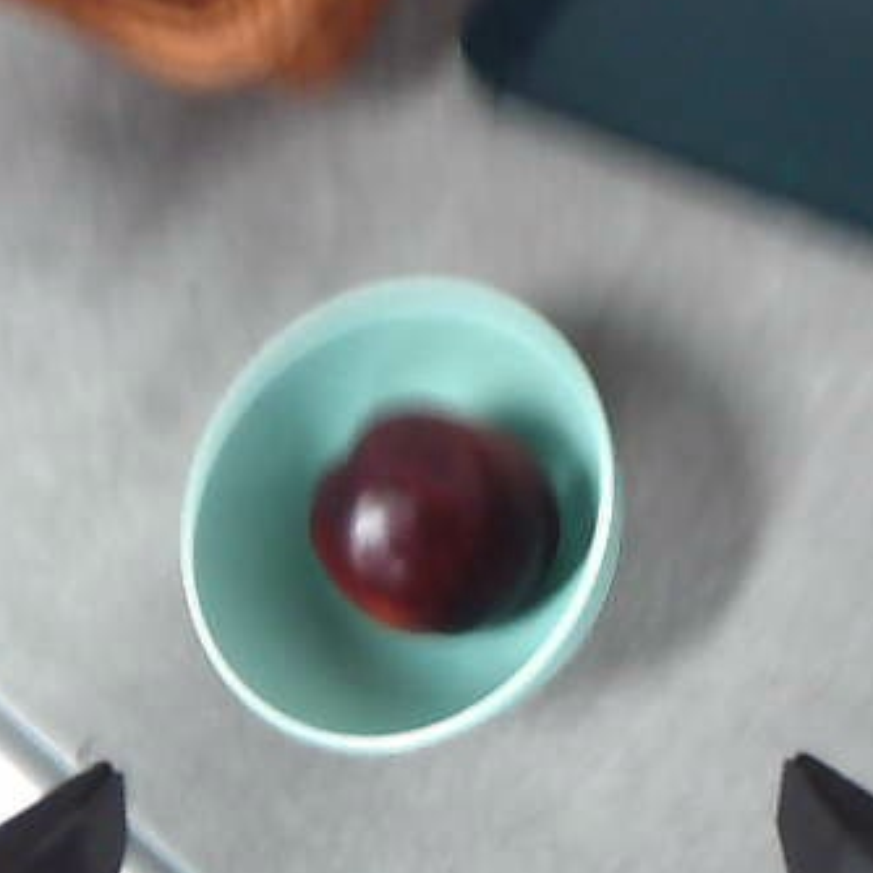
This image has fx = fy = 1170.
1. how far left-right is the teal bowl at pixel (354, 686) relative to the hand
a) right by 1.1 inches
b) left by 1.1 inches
b) left by 1.1 inches
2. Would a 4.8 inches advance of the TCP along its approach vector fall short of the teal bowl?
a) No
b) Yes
b) Yes
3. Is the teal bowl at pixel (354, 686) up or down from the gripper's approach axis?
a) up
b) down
b) down
